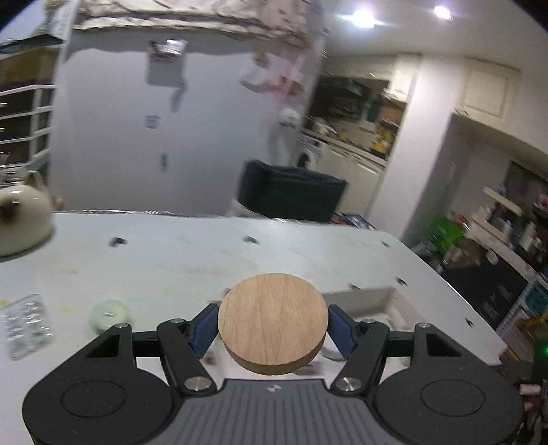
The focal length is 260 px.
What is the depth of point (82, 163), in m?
0.81
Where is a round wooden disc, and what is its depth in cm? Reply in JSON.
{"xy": [272, 321], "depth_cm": 12.2}
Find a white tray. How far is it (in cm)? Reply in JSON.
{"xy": [369, 298], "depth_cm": 38.4}
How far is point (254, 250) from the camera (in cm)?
48.0
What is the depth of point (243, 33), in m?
0.74
